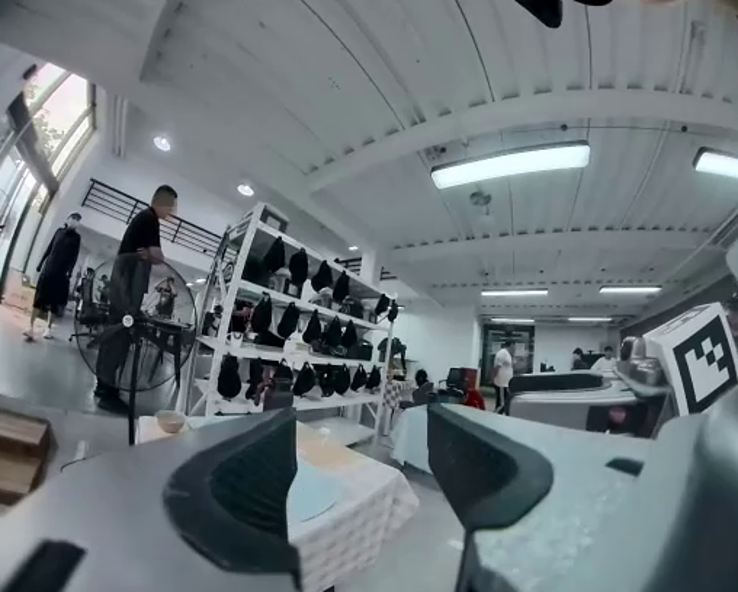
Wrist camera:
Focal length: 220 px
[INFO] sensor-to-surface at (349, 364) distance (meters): 2.09
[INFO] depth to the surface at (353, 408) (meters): 2.89
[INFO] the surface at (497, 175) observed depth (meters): 1.46
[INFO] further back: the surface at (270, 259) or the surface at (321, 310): surface at (321, 310)
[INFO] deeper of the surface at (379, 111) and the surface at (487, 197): surface at (487, 197)
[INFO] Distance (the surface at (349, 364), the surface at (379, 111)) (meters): 2.27
